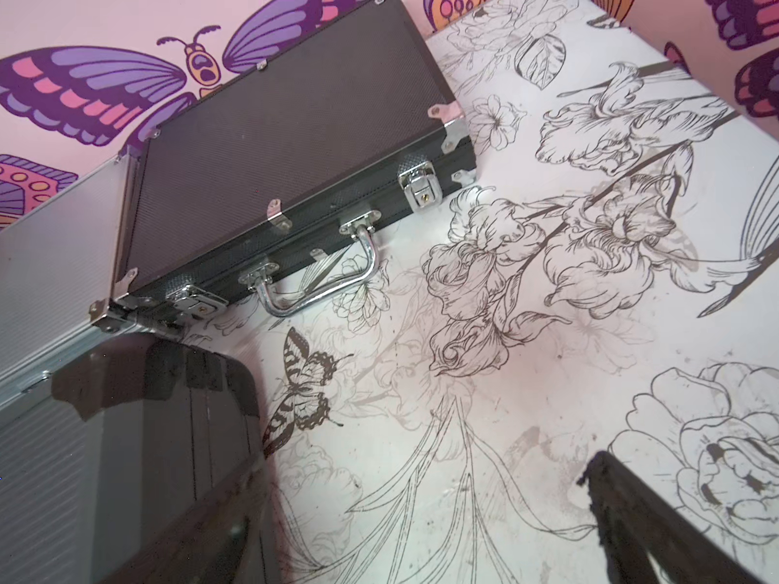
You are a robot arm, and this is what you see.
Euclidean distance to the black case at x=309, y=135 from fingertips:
25 cm
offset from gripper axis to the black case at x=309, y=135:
left 10 cm and up 7 cm
